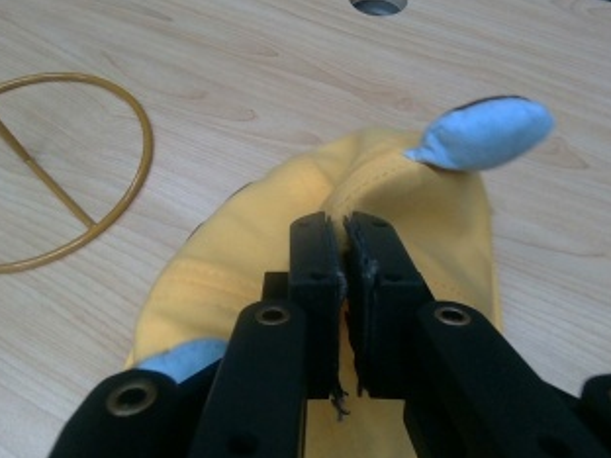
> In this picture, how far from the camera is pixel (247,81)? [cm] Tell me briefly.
It's 31.3 centimeters away.
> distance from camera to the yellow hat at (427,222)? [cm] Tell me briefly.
Close to 15.0 centimeters.
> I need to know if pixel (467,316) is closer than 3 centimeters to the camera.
No
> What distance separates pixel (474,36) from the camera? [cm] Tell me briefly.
Approximately 34.0 centimeters.
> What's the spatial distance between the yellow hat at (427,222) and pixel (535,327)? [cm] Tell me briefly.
I get 12.5 centimeters.
